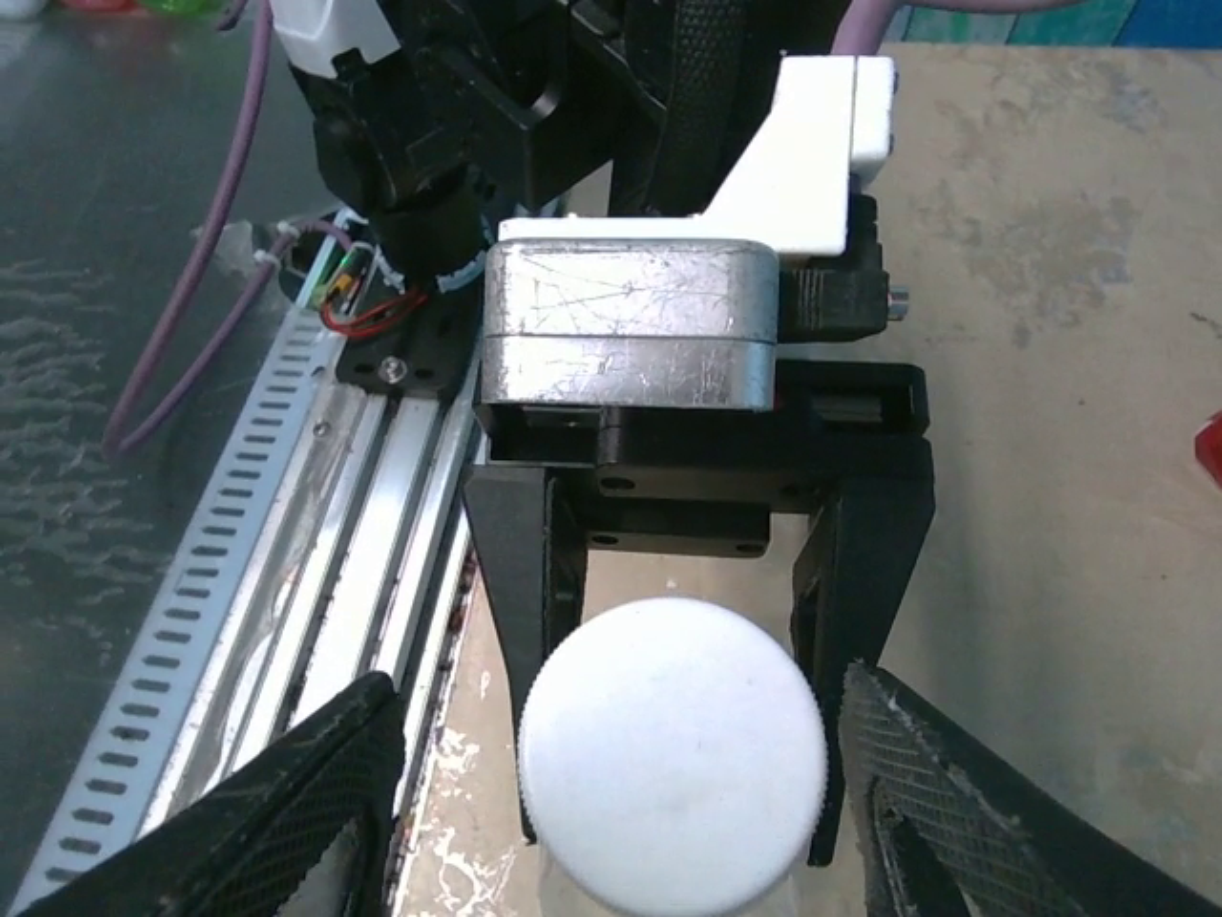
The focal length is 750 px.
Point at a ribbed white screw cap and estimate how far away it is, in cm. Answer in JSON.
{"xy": [673, 746], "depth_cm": 9.2}
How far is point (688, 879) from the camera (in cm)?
8.6
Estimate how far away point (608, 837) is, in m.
0.088
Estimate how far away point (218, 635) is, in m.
0.349
